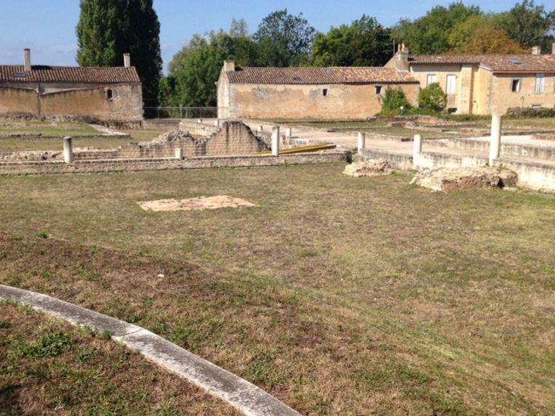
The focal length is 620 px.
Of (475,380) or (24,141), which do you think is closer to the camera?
(475,380)

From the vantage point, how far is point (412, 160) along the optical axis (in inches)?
710

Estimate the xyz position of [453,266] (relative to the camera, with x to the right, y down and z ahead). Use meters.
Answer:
(2.33, 0.78, 8.22)

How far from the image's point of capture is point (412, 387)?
431cm

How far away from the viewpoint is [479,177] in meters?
14.6

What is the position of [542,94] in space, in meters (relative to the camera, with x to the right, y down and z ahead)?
(20.26, -8.69, 47.37)

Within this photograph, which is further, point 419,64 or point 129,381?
point 419,64

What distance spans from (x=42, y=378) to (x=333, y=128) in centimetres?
3233

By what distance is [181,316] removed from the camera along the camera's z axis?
5525 millimetres

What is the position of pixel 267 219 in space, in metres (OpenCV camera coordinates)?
(-0.18, 0.20, 11.21)

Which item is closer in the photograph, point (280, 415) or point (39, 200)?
point (280, 415)

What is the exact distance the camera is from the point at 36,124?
3975 centimetres

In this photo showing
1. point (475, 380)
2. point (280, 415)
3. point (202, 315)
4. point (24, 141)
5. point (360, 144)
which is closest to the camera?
point (280, 415)

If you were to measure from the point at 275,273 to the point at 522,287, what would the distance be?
2.96m

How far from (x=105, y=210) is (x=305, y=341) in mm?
7744

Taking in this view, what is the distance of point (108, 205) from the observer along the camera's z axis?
40.5 ft

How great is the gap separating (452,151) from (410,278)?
14.3 metres

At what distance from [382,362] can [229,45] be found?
77.3 metres

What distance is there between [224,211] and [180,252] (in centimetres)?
320

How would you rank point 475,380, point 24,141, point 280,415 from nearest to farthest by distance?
point 280,415, point 475,380, point 24,141

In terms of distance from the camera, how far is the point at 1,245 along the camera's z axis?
799 centimetres

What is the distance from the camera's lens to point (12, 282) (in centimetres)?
640

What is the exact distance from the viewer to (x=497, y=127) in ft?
52.8
